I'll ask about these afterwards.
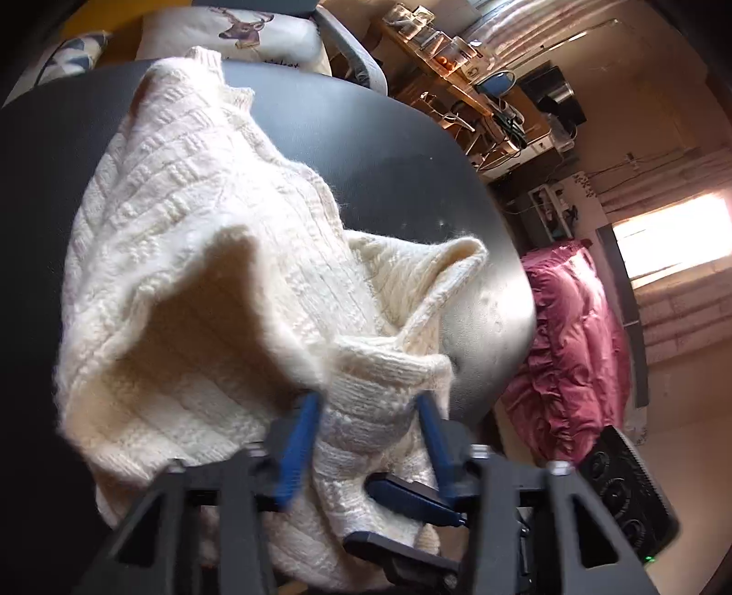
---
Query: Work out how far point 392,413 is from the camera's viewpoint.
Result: Around 0.106 m.
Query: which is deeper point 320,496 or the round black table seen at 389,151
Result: The round black table seen at 389,151.
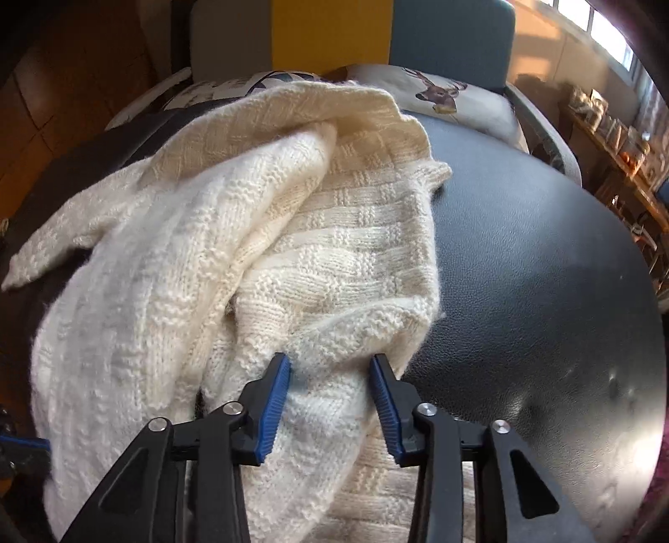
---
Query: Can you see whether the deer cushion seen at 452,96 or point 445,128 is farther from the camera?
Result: The deer cushion seen at 452,96.
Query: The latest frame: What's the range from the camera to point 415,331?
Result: Around 0.107 m.
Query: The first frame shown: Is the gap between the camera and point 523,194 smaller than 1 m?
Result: No.
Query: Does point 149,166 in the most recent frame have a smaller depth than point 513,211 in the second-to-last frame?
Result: Yes.
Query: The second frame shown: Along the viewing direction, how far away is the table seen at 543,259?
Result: Around 0.153 m.
